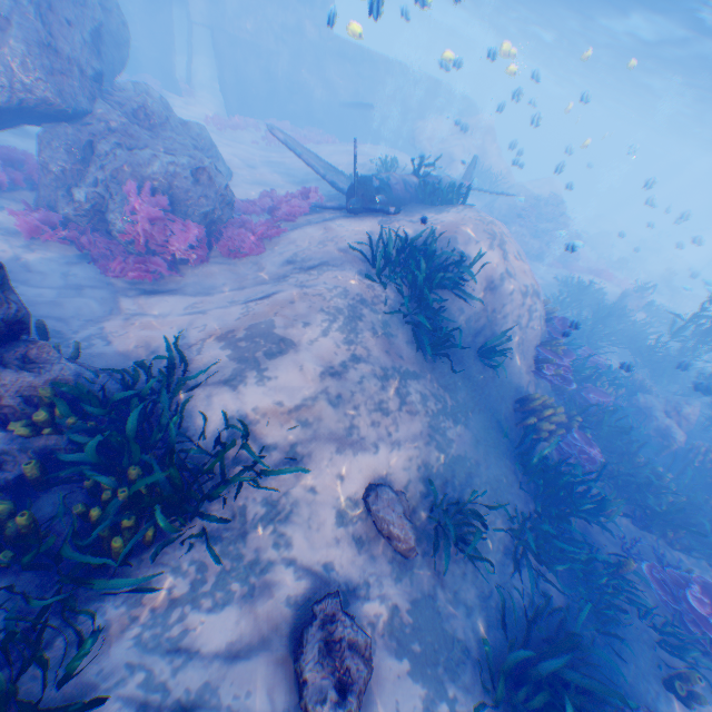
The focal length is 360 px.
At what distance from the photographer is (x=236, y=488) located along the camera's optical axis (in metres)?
5.04

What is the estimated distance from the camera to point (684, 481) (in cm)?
996

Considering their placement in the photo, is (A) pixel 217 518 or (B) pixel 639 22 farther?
(B) pixel 639 22

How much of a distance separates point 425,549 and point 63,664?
4834 mm

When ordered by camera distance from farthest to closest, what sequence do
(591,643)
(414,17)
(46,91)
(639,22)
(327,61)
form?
1. (414,17)
2. (327,61)
3. (639,22)
4. (46,91)
5. (591,643)

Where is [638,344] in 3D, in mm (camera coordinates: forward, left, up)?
(15930, -12619, 523)

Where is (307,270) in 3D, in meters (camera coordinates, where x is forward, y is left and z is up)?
(8.47, 1.15, 2.02)

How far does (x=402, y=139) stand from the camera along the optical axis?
101 feet

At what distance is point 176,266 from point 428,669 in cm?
967

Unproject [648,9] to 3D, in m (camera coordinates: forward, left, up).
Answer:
(18.23, -14.96, 17.75)

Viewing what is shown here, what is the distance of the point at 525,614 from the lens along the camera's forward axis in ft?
19.9

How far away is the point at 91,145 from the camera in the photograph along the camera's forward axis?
9242 millimetres

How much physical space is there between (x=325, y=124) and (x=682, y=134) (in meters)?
46.1

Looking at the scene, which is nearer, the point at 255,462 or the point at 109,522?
the point at 109,522

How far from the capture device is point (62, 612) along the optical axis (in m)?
3.81

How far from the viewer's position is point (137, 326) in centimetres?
732

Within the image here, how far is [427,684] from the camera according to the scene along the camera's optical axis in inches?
191

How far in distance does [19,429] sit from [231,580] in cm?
334

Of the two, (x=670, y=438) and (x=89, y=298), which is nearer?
(x=89, y=298)

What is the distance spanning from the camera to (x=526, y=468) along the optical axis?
25.6 ft

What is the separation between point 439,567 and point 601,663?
3.14 meters

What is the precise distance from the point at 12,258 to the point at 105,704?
883 centimetres

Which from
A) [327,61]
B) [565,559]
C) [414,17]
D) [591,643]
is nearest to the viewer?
[591,643]
